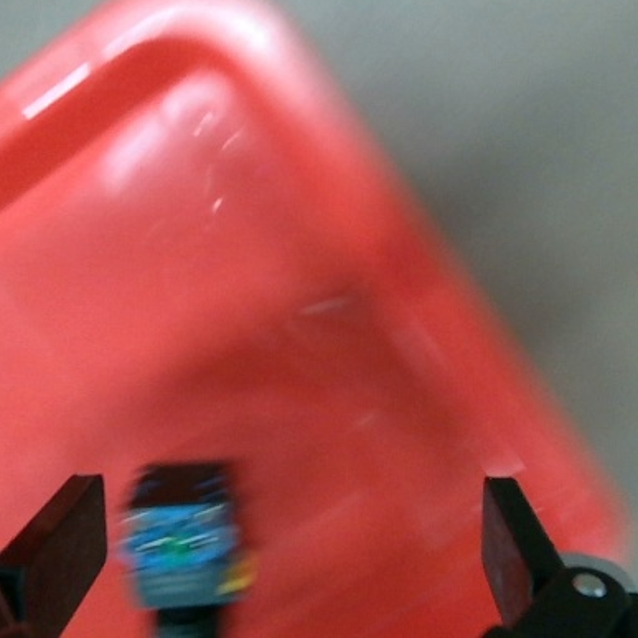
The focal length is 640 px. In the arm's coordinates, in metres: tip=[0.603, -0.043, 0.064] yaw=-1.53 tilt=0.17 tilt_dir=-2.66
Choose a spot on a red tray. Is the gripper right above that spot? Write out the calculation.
Red tray: pixel (157, 254)
Where the gripper would land: (293, 379)
Offset right in the image: about -0.043 m
Offset up in the image: about 0.049 m
Image right, in the arm's axes = (cos(yaw), sin(yaw)) = (cos(-1.53), sin(-1.53)) = (0.041, -0.999)
Image up, in the arm's axes = (-sin(yaw), cos(yaw)) = (0.999, 0.041)
Move = offset right * image right + offset up * image up = -0.043 * (0.041, -0.999) + 0.049 * (0.999, 0.041) = (0.047, 0.045) m
Goal = tip + move = (0.603, -0.043) + (0.047, 0.045) = (0.650, 0.002) m
Length of the move = sqrt(0.047^2 + 0.045^2) = 0.065 m
Lined up (within 0.02 m)? 0.065 >= 0.02, so no
